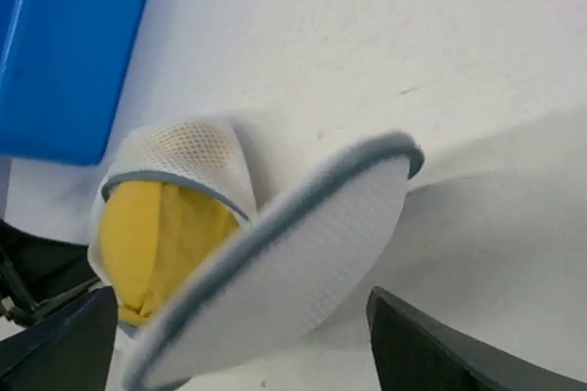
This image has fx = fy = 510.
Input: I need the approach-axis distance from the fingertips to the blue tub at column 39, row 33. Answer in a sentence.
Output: In the pointing direction, the distance still to close between the jaws and the blue tub at column 39, row 33 is 0.353 meters.
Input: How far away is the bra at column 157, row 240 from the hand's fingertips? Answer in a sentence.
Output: The bra at column 157, row 240 lies roughly 0.165 meters from the fingertips.
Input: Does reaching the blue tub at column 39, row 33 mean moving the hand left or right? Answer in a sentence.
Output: Relative to my fingers, the blue tub at column 39, row 33 is on my left.
